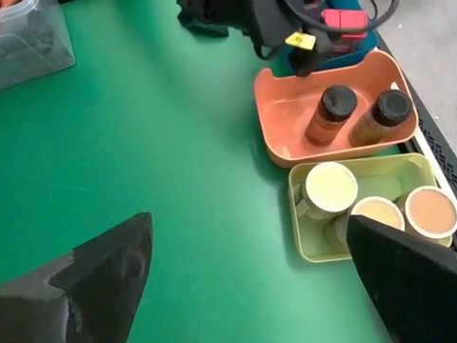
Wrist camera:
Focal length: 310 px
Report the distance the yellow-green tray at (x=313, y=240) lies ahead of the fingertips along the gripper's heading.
28.3 cm
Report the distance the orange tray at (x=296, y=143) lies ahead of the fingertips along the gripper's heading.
37.6 cm
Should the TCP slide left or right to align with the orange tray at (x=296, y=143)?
right
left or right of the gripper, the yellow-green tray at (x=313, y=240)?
right
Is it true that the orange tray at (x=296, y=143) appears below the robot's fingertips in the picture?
no
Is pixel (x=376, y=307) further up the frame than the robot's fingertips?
no
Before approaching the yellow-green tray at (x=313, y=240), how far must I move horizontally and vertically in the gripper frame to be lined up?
right by 11.5 cm and down by 19.1 cm
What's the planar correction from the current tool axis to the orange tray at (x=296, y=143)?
right by 10.1 cm and down by 7.3 cm
